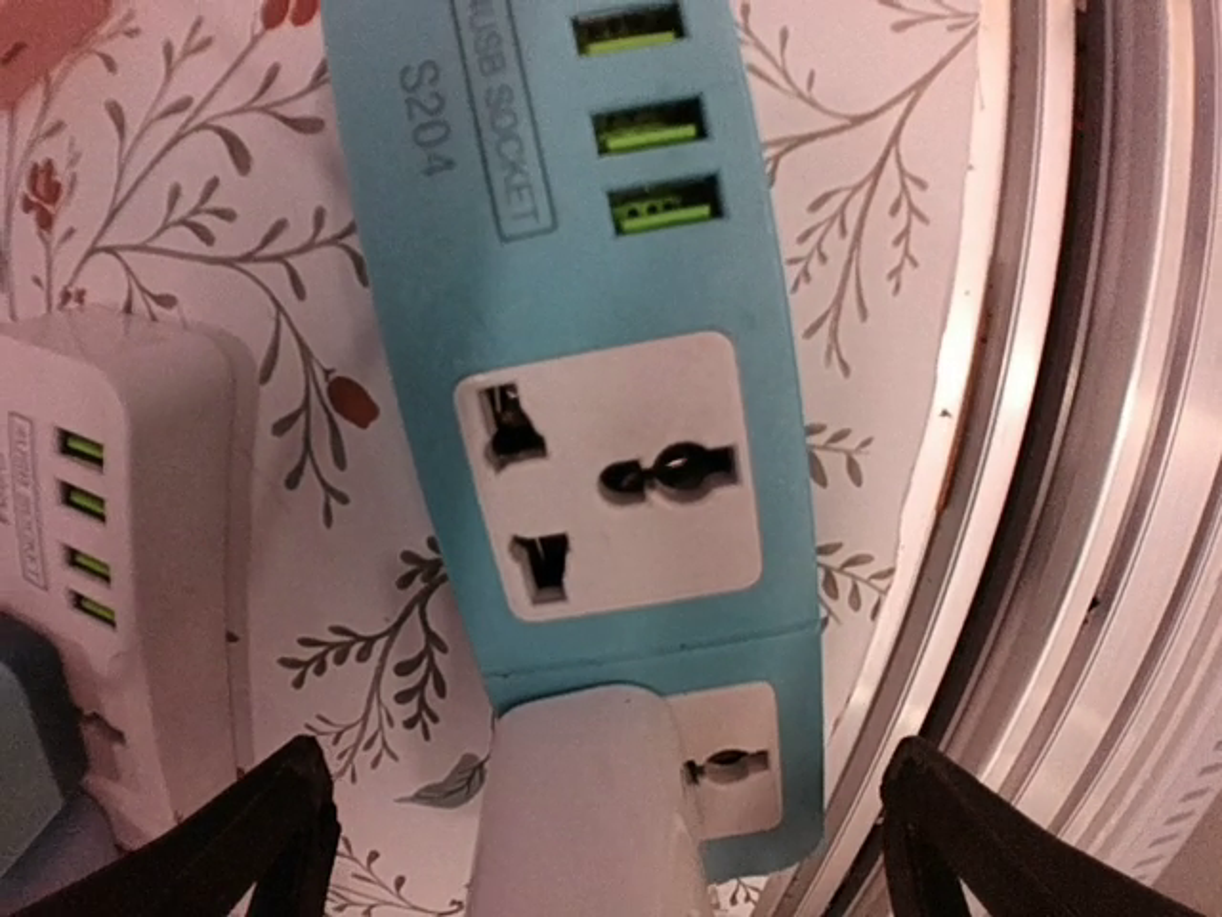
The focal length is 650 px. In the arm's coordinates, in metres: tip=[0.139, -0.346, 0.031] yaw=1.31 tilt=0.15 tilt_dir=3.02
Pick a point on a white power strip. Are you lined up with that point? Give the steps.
White power strip: at (125, 409)
Going straight down, the gripper lands at: (611, 673)
Error right in the picture ≈ -0.072 m
Error up in the picture ≈ 0.060 m
Picture right, in the arm's axes = (cos(yaw), sin(yaw)) = (cos(1.31), sin(1.31)) = (0.258, 0.966)
Picture up, in the arm's axes = (-sin(yaw), cos(yaw)) = (-0.966, 0.258)
Move = error right × picture right + error up × picture up = -0.072 × (0.258, 0.966) + 0.060 × (-0.966, 0.258) = (-0.077, -0.054) m
Target = tip + move = (0.139, -0.346) + (-0.077, -0.054) = (0.062, -0.400) m
Distance to move = √((-0.077)² + (-0.054)²) = 0.094 m
Lined up (within 0.02 m)? 0.094 ≥ 0.02, so no
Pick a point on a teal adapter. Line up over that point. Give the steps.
Teal adapter: at (554, 153)
Going straight down, the gripper lands at: (611, 673)
Error right in the picture ≈ -0.006 m
Error up in the picture ≈ 0.089 m
Picture right, in the arm's axes = (cos(yaw), sin(yaw)) = (cos(1.31), sin(1.31)) = (0.258, 0.966)
Picture up, in the arm's axes = (-sin(yaw), cos(yaw)) = (-0.966, 0.258)
Move = error right × picture right + error up × picture up = -0.006 × (0.258, 0.966) + 0.089 × (-0.966, 0.258) = (-0.088, 0.017) m
Target = tip + move = (0.139, -0.346) + (-0.088, 0.017) = (0.051, -0.329) m
Distance to move = √((-0.088)² + 0.017²) = 0.090 m
Lined up before moving (within 0.02 m)? 0.090 ≥ 0.02, so no
